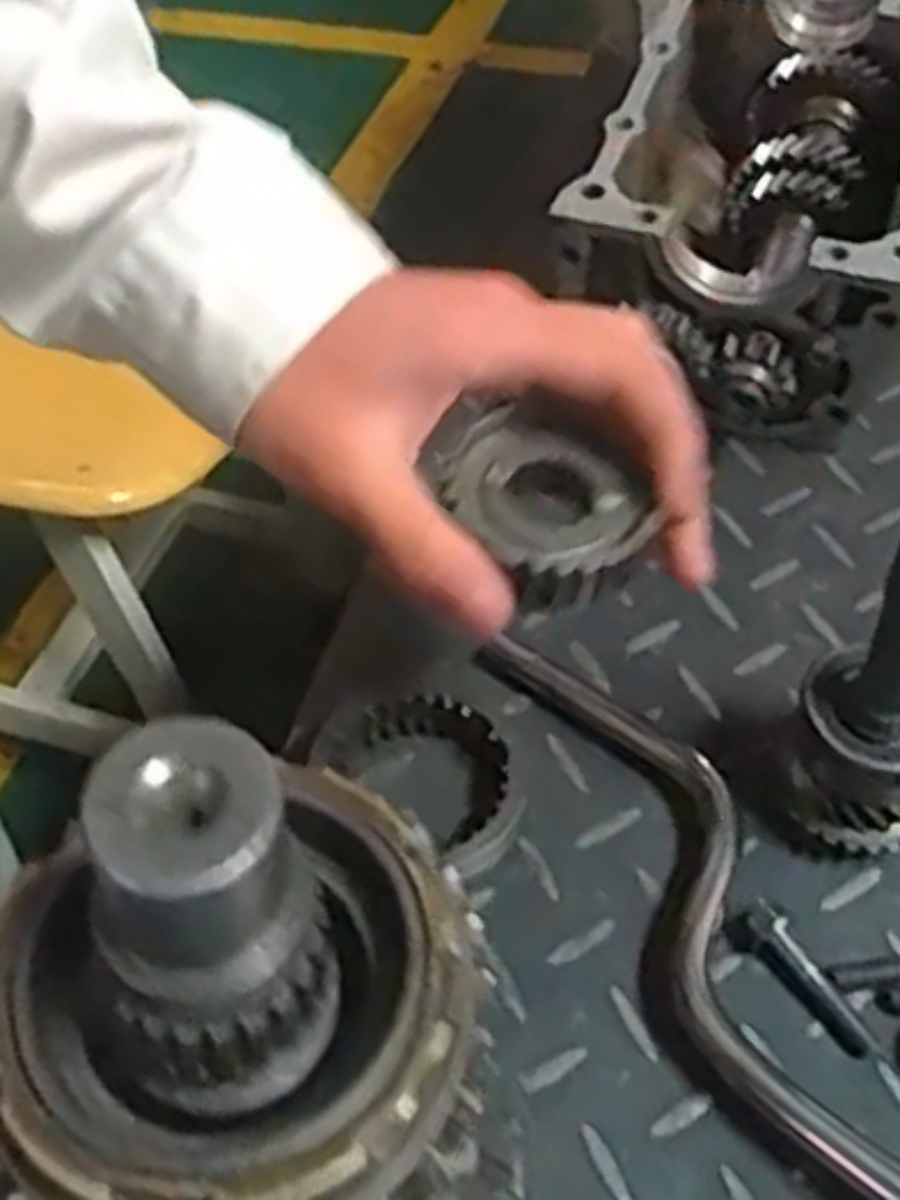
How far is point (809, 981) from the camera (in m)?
0.374
